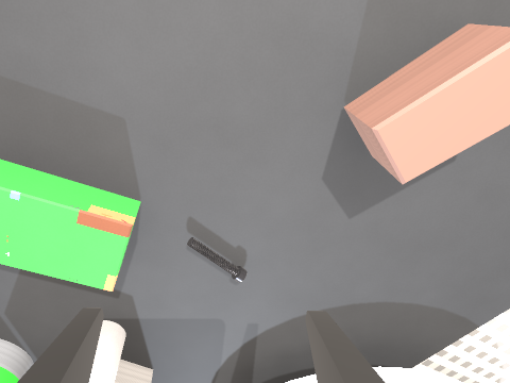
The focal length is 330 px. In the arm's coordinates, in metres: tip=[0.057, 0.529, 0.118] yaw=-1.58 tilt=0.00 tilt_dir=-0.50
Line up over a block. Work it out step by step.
Block: pixel (449, 99)
Where the gripper would land: (206, 214)
Gap right in the image ≈ 0.076 m
Gap up in the image ≈ 0.064 m
Image right, in the arm's axes = (cos(yaw), sin(yaw)) = (cos(-1.58), sin(-1.58)) = (-0.009, -1.000)
Image up, in the arm's axes = (-sin(yaw), cos(yaw)) = (1.000, -0.009)
Move = gap right × image right + gap up × image up = 0.076 × (-0.009, -1.000) + 0.064 × (1.000, -0.009) = (0.063, -0.077) m
Target = tip + move = (0.057, 0.529) + (0.063, -0.077) = (0.120, 0.452) m
Distance to move = √(0.063² + (-0.077)²) = 0.099 m
Already lined up (within 0.02 m)? 0.099 ≥ 0.02, so no
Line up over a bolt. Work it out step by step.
Bolt: pixel (219, 260)
Where the gripper would land: (206, 214)
Gap right in the image ≈ 0.007 m
Gap up in the image ≈ -0.024 m
Image right, in the arm's axes = (cos(yaw), sin(yaw)) = (cos(-1.58), sin(-1.58)) = (-0.009, -1.000)
Image up, in the arm's axes = (-sin(yaw), cos(yaw)) = (1.000, -0.009)
Move = gap right × image right + gap up × image up = 0.007 × (-0.009, -1.000) + (-0.024) × (1.000, -0.009) = (-0.024, -0.007) m
Target = tip + move = (0.057, 0.529) + (-0.024, -0.007) = (0.033, 0.522) m
Distance to move = √((-0.024)² + (-0.007)²) = 0.025 m
Already lined up (within 0.02 m)? 0.025 ≥ 0.02, so no
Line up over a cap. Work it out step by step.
Cap: pixel (107, 352)
Where the gripper would land: (206, 214)
Gap right in the image ≈ -0.052 m
Gap up in the image ≈ -0.079 m
Image right, in the arm's axes = (cos(yaw), sin(yaw)) = (cos(-1.58), sin(-1.58)) = (-0.009, -1.000)
Image up, in the arm's axes = (-sin(yaw), cos(yaw)) = (1.000, -0.009)
Move = gap right × image right + gap up × image up = -0.052 × (-0.009, -1.000) + (-0.079) × (1.000, -0.009) = (-0.079, 0.053) m
Target = tip + move = (0.057, 0.529) + (-0.079, 0.053) = (-0.022, 0.582) m
Distance to move = √((-0.079)² + 0.053²) = 0.095 m
Already lined up (within 0.02 m)? 0.095 ≥ 0.02, so no
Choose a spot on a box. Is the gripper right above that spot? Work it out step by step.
Box: pixel (2, 212)
Where the gripper would land: (206, 214)
Gap right in the image ≈ -0.083 m
Gap up in the image ≈ 0.013 m
Image right, in the arm's axes = (cos(yaw), sin(yaw)) = (cos(-1.58), sin(-1.58)) = (-0.009, -1.000)
Image up, in the arm's axes = (-sin(yaw), cos(yaw)) = (1.000, -0.009)
Move = gap right × image right + gap up × image up = -0.083 × (-0.009, -1.000) + 0.013 × (1.000, -0.009) = (0.014, 0.083) m
Target = tip + move = (0.057, 0.529) + (0.014, 0.083) = (0.071, 0.612) m
Distance to move = √(0.014² + 0.083²) = 0.084 m
Lined up (within 0.02 m)? 0.084 ≥ 0.02, so no
